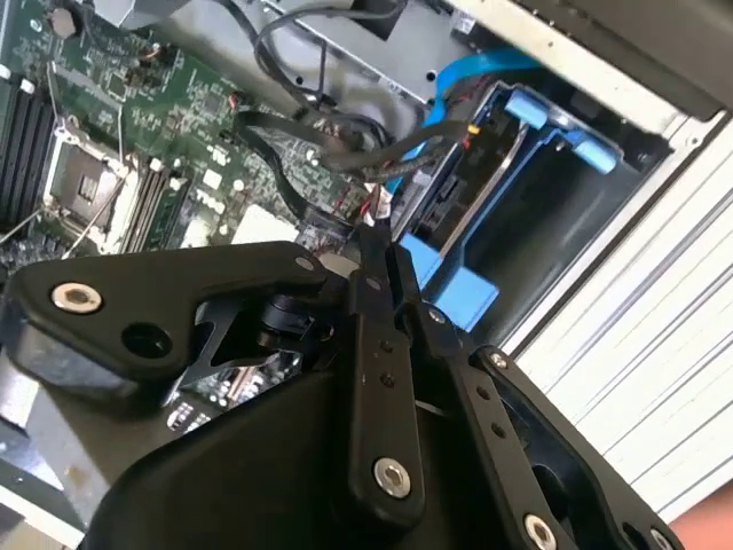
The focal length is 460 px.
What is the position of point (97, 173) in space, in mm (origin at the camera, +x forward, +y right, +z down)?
(382, -227, -84)

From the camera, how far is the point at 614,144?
0.582ft

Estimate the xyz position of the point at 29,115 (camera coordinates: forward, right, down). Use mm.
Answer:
(369, -276, -130)

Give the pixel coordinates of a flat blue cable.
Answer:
(464,75)

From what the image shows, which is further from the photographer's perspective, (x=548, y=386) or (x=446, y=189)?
(x=548, y=386)

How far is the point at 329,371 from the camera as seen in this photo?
0.297 feet

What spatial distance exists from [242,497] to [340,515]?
0.014 meters

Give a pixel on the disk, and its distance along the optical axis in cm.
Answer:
(467, 183), 19.8 cm

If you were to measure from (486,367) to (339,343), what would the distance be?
3.9cm

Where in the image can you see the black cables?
(310,127)

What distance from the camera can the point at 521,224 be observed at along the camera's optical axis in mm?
302

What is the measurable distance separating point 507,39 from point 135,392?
162mm

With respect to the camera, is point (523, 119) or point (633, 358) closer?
point (523, 119)

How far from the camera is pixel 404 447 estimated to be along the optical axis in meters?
0.072

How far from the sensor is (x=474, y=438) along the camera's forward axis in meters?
0.080

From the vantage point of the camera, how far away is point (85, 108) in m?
0.365

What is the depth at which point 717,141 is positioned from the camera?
0.962 ft

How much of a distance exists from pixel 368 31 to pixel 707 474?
1.453ft

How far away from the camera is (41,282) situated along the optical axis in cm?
6.9

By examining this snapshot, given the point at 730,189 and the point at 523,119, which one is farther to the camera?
the point at 730,189
